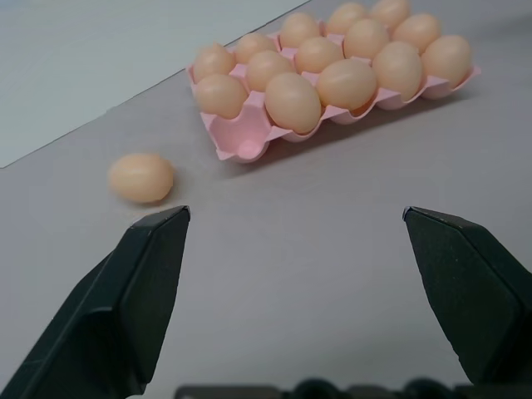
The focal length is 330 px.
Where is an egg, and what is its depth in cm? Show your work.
Location: (293, 104)
Edge pixels: (265, 91), (320, 112)
Size in pixels = √((320 − 265)² + (112 − 91)²) = 59 px
True size ≈ 4.6 cm
Distance = focal length × true size ÷ size in pixels = 330 × 4.6 ÷ 59 = 25.7 cm
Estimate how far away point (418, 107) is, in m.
0.28
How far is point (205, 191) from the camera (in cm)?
25.0
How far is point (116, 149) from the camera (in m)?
0.29
